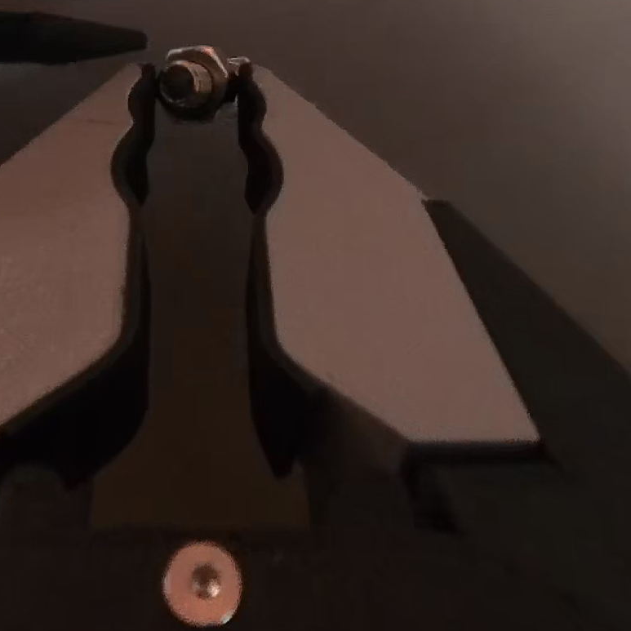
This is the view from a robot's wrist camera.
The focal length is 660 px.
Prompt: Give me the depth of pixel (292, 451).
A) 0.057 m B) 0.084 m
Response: B

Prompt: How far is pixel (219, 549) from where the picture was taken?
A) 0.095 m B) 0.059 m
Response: B

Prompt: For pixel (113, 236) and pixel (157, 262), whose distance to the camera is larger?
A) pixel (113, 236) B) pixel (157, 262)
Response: B

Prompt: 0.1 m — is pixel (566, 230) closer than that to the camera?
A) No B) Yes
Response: A

